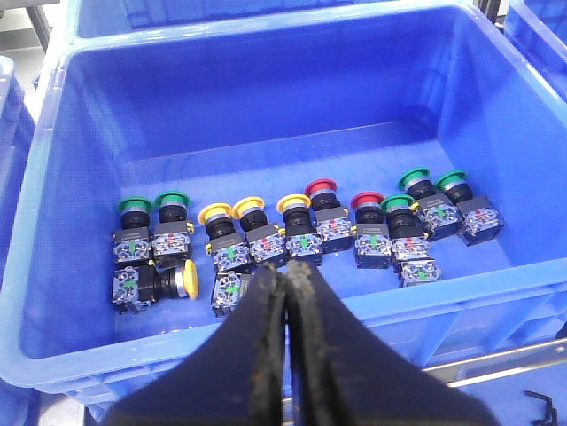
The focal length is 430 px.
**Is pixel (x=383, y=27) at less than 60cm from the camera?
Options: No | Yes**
Yes

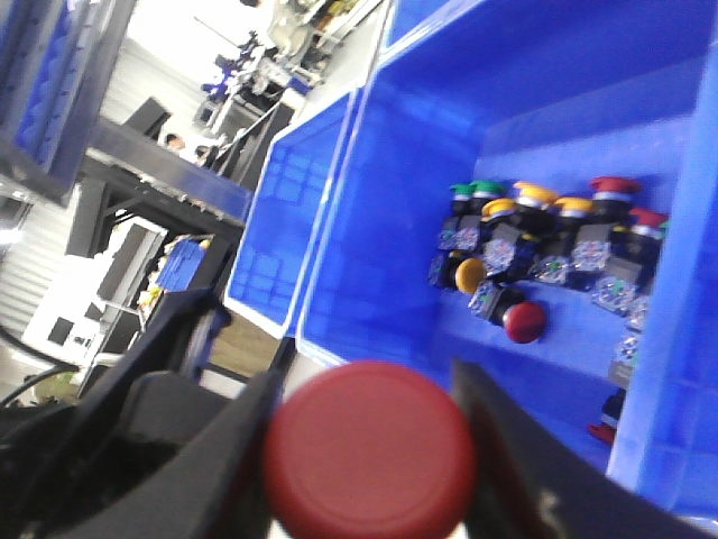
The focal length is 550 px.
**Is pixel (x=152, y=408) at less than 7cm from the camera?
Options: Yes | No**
No

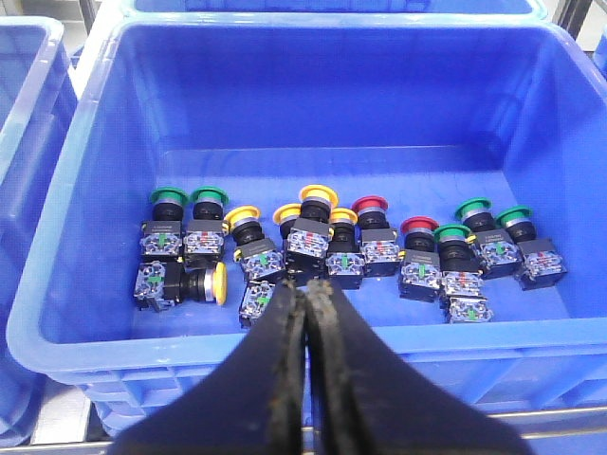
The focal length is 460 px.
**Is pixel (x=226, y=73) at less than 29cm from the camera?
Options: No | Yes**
No

